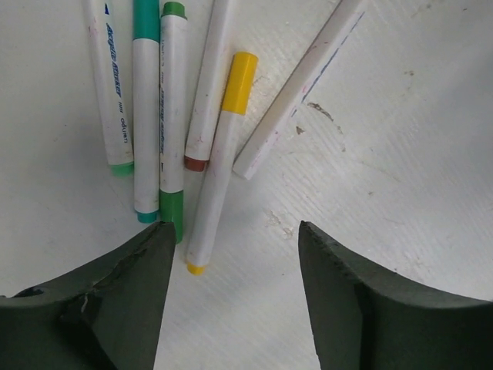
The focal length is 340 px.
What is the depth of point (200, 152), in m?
0.174
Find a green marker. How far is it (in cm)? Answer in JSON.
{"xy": [173, 117], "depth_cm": 16.9}
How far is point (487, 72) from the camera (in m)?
0.197
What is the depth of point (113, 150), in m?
0.169
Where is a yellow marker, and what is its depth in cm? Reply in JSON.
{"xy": [244, 65], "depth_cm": 16.8}
